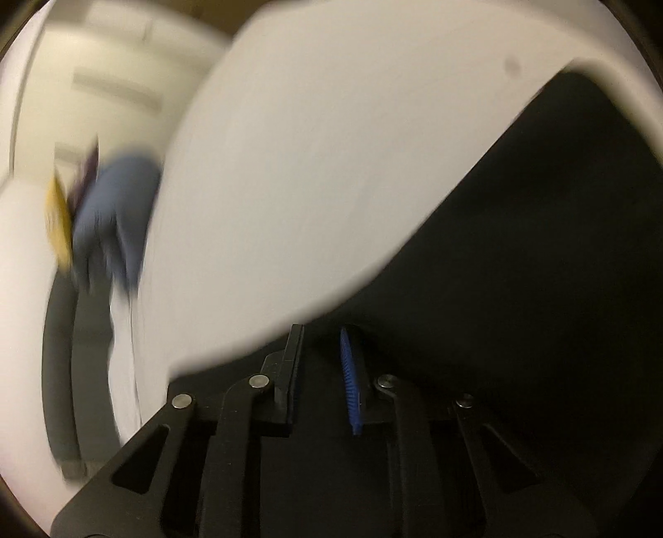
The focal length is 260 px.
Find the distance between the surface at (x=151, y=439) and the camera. 2.0 in.
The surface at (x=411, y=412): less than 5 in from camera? Yes.
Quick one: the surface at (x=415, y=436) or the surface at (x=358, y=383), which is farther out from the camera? The surface at (x=358, y=383).
